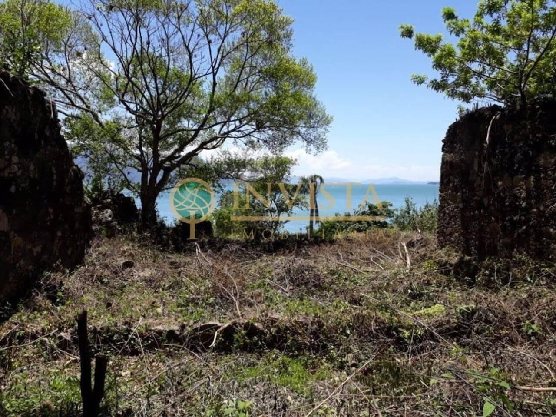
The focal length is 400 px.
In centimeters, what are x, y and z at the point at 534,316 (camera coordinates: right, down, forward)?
(241, 101, 378)

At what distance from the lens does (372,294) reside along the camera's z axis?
4871 mm

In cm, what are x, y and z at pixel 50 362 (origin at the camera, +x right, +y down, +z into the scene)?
(-193, 130, 340)

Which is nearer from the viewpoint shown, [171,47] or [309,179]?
[171,47]

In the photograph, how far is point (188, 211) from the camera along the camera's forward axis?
11523mm

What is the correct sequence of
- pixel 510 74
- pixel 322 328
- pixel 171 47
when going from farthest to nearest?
pixel 171 47 → pixel 510 74 → pixel 322 328

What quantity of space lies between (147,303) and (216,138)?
24.5ft

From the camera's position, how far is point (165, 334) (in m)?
3.76

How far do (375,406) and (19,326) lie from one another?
326 cm

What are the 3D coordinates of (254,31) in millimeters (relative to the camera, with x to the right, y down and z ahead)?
(-604, -4592, 10445)

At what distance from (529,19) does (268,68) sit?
598cm

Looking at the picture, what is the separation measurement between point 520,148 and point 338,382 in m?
3.80

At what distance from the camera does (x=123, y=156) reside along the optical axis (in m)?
11.2

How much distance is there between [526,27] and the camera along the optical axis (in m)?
7.38

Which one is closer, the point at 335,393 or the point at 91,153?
the point at 335,393

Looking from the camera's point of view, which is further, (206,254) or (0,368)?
(206,254)

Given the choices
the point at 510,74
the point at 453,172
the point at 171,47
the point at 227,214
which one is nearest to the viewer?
the point at 453,172

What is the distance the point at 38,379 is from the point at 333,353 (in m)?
2.37

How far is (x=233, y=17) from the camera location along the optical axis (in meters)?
10.2

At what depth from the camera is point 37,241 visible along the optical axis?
482 centimetres

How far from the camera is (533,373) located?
2.87m

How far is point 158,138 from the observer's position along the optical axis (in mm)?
10742

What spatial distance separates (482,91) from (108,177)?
32.1 ft
